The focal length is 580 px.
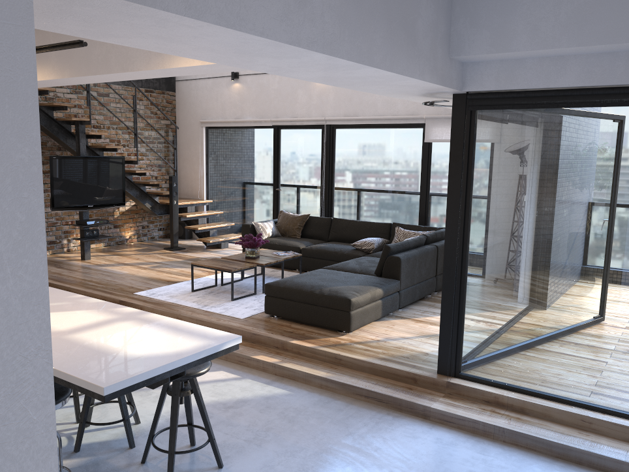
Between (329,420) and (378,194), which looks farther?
(378,194)

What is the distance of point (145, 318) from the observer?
3191 mm

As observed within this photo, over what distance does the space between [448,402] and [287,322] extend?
1.95 metres

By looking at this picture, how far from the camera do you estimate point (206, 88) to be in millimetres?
10163

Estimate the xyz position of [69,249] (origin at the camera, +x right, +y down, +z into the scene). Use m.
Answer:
(-3.87, 0.22, 9.10)

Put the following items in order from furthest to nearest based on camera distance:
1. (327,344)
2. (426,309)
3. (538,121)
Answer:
1. (426,309)
2. (327,344)
3. (538,121)

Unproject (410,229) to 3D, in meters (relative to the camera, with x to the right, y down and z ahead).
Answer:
(1.28, -0.09, 7.73)

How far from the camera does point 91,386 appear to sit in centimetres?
230

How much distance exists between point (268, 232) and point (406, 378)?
14.3 feet

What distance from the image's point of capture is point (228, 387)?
4.51 meters

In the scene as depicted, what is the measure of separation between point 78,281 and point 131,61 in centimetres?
359

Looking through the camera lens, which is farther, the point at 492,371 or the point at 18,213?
the point at 492,371

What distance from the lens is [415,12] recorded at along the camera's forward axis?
320 centimetres

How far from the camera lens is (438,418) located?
3.98 metres

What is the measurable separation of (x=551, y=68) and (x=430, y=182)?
4.55 meters

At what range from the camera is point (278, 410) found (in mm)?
4118

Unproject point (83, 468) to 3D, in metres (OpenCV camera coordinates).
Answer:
(-1.34, 1.35, 3.32)

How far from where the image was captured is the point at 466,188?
13.5 ft

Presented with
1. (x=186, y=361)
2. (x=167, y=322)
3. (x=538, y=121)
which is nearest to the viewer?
(x=186, y=361)

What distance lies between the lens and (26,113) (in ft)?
2.09

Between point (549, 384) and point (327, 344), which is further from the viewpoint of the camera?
point (327, 344)

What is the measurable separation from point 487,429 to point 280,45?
2.81m

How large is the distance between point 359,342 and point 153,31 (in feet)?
11.6
